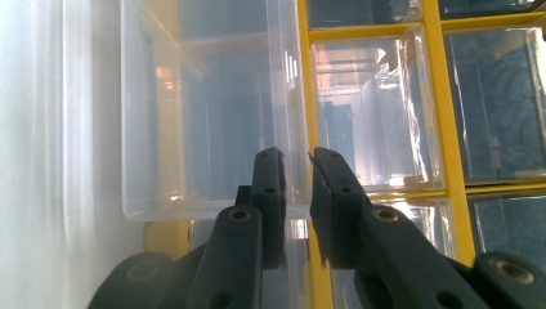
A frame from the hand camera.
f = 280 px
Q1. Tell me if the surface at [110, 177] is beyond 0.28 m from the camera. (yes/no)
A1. no

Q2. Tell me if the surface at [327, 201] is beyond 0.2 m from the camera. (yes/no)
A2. no

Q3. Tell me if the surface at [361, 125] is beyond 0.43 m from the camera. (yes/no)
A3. no

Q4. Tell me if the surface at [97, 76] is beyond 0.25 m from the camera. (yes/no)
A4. no

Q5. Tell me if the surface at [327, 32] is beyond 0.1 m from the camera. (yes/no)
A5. yes

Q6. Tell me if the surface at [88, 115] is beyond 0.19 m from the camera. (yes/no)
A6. no

